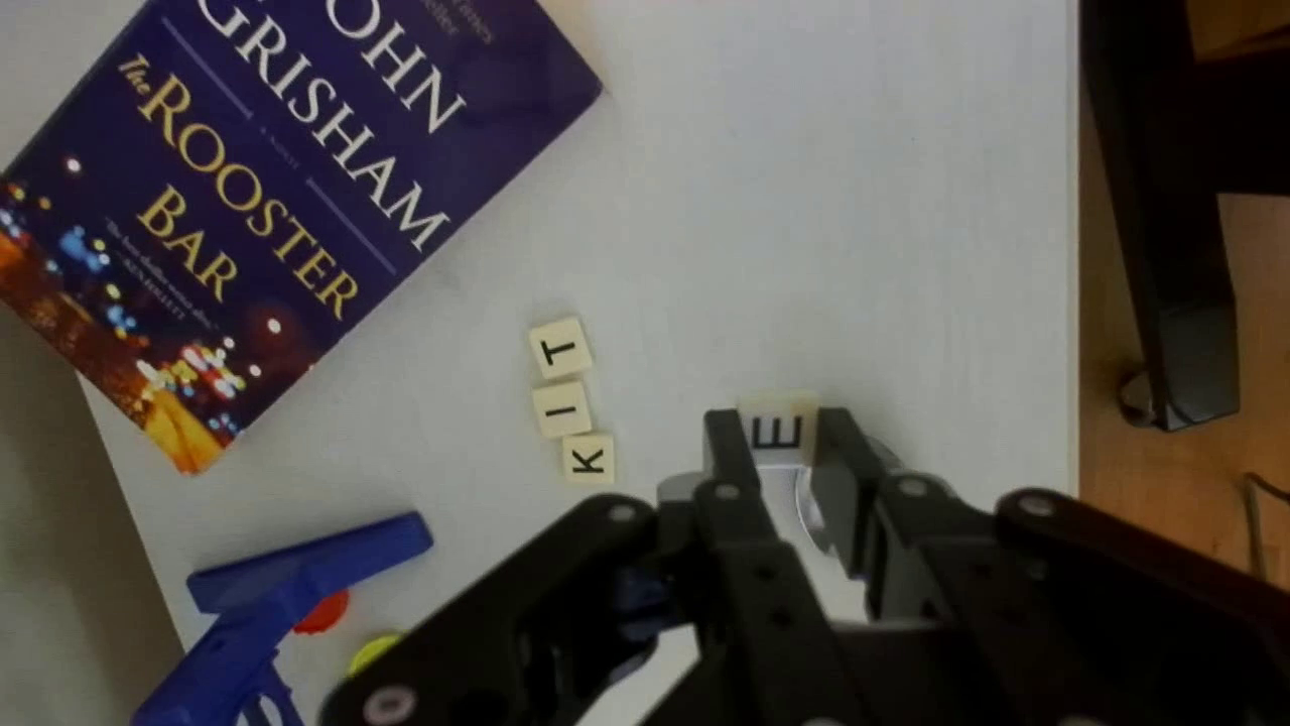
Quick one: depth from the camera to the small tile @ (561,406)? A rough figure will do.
26 centimetres.
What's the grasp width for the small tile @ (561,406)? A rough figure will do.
2 centimetres.
